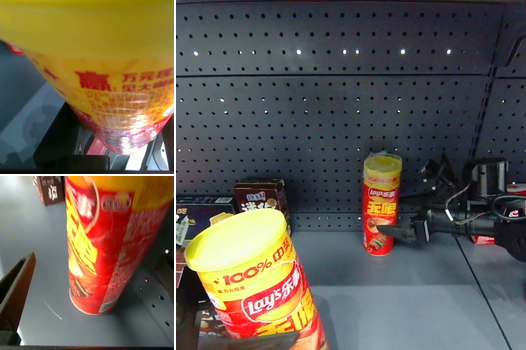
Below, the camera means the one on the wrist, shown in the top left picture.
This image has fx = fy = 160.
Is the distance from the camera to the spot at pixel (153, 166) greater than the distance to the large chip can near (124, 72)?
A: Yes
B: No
A: Yes

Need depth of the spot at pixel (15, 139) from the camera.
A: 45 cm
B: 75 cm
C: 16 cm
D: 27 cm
D: 27 cm

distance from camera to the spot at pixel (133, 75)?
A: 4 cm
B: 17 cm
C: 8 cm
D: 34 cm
A: 4 cm

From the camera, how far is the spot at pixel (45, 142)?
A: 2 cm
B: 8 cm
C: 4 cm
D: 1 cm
B: 8 cm

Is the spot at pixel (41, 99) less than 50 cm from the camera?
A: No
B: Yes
B: Yes

